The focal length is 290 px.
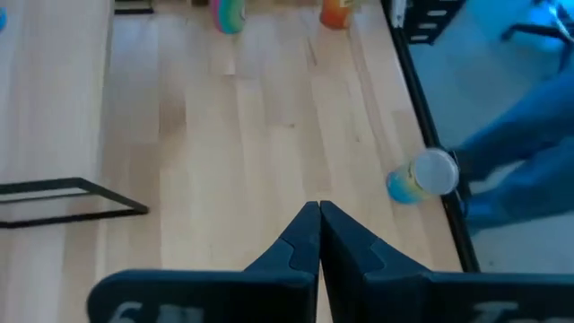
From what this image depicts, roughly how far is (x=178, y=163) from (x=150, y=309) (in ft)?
1.57

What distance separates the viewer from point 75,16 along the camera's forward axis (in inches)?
15.12

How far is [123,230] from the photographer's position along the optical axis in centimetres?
44.6

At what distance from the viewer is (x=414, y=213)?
0.49 metres

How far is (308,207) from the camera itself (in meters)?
0.10

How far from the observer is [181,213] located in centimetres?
46.1

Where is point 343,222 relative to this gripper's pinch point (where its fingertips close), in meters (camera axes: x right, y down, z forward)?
(0.006, -0.002, -0.023)

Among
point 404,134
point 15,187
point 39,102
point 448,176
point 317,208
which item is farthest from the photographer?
point 404,134

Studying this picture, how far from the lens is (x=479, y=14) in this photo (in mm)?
1685

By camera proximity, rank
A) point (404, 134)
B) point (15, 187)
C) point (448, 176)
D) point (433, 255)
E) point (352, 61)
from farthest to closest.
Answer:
point (352, 61), point (404, 134), point (433, 255), point (448, 176), point (15, 187)

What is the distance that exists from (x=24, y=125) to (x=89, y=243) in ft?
0.64

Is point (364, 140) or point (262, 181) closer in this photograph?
point (262, 181)

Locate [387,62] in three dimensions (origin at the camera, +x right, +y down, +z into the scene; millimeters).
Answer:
(199, -207, 584)

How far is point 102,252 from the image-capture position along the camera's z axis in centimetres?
43.4

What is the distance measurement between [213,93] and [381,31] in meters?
0.37

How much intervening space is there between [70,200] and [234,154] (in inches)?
10.45

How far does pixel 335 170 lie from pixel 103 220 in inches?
15.02

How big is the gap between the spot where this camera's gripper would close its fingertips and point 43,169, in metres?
0.35

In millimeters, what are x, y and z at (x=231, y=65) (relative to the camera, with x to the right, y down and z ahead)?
(-109, -188, 550)

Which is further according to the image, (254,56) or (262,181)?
(254,56)

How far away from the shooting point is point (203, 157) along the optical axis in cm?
49.2

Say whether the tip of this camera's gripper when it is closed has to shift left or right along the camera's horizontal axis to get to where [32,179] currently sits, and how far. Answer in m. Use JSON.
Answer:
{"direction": "left", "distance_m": 0.292}

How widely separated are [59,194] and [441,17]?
86.2cm

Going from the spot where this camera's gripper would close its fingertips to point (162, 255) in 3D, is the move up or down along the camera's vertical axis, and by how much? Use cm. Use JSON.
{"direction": "down", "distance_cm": 11.9}

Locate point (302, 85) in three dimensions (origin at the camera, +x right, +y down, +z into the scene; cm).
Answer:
(2.5, -15.0, 54.9)

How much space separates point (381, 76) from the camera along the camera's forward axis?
0.57 meters
